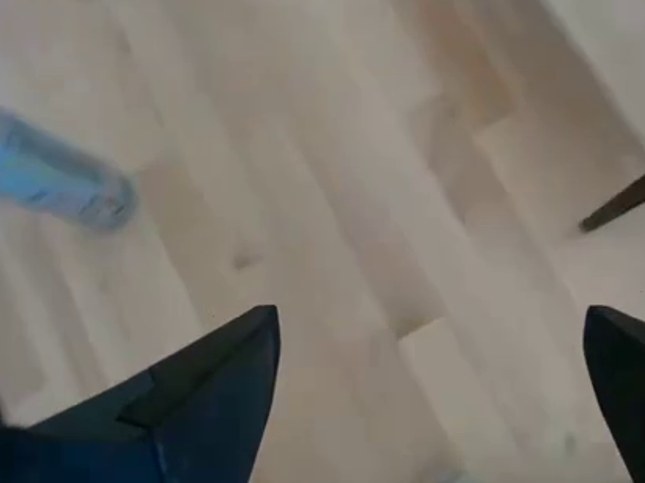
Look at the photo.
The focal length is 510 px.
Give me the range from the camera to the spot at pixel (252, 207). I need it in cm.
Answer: Close to 45.8 centimetres.
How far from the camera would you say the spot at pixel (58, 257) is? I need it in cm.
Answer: I'd say 48.8 centimetres.
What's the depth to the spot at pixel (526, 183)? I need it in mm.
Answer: The camera is 413 millimetres from the spot at pixel (526, 183).
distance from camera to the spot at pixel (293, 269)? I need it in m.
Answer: Looks like 0.441 metres.
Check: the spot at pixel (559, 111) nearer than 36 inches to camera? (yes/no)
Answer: yes
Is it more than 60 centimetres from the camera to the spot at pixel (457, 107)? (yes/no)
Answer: no
